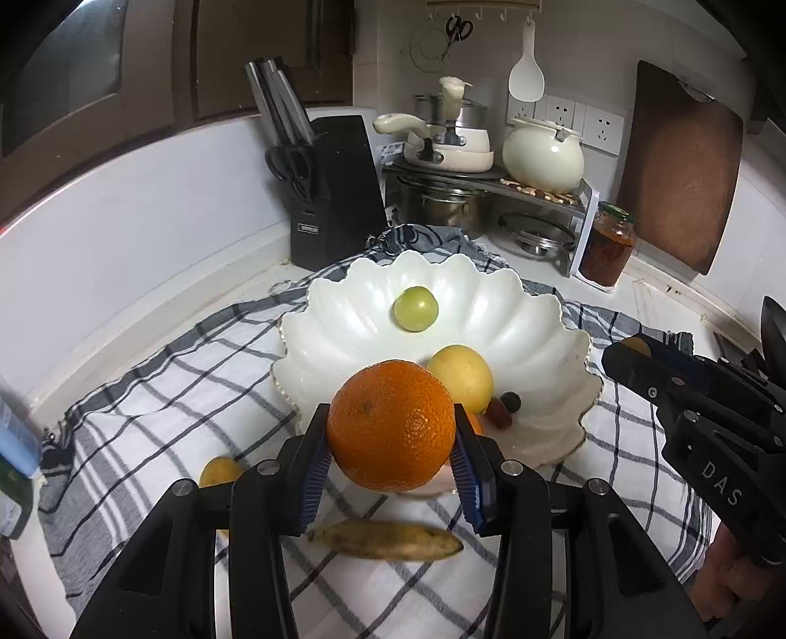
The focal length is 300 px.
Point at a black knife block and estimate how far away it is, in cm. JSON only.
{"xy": [334, 229], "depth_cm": 41.1}
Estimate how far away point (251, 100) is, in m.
0.347
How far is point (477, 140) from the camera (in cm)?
44.8
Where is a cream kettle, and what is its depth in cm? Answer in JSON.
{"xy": [541, 154], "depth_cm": 39.7}
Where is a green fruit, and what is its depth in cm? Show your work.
Position in the image: (416, 309)
Opposite edges: (399, 325), (431, 294)
Size in pixels = √((431 − 399)² + (325 − 294)²) = 45 px
Actual size ≈ 4.8 cm
Distance from the camera = focal length × actual size / size in pixels = 300 × 4.8 / 45 = 32.0 cm
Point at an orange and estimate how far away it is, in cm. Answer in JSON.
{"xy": [391, 420], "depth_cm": 9.0}
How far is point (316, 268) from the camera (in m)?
0.448
